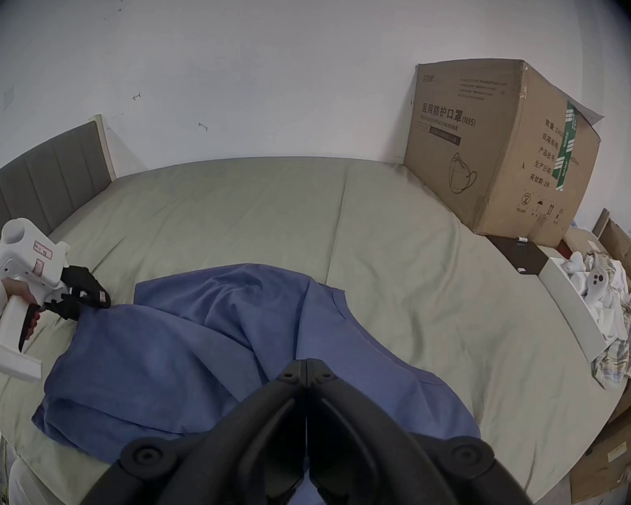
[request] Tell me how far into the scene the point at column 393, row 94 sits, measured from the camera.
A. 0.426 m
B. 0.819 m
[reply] B. 0.819 m
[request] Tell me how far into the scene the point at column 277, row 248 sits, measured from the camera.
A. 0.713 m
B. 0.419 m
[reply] B. 0.419 m
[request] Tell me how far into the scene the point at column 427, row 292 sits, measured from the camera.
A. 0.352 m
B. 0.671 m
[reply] A. 0.352 m
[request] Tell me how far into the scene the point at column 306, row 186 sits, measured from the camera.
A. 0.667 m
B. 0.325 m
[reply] A. 0.667 m
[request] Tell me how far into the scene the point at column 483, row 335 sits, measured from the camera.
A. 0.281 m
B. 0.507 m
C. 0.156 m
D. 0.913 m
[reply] A. 0.281 m
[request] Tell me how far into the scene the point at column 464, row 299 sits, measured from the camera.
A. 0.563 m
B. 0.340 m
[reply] B. 0.340 m
